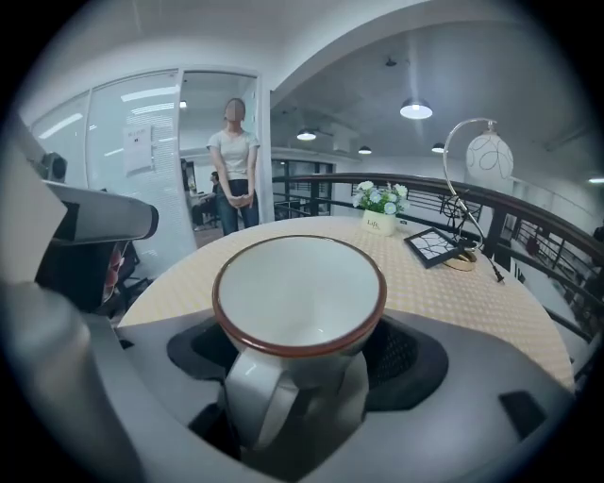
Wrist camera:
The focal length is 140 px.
How far is the spot at pixel (306,179) from me, looking through this camera? Round it. Answer: 130 cm
Not the pixel distance, the real one: how far is the spot at pixel (371,187) from the spot at pixel (416,231)? Round it. Answer: 27 cm
Camera distance of the spot at pixel (315,192)? Round it. Answer: 129 cm
Depth ordering question: the spot at pixel (416,231) in front of the spot at pixel (268,157) relative to the camera? Yes or no? Answer: yes
Based on this photo, what's the distance between the spot at pixel (306,179) and the spot at pixel (315,192)? Round it. Answer: 16 cm
distance from camera to the spot at pixel (371,187)? Round it. Answer: 41 cm
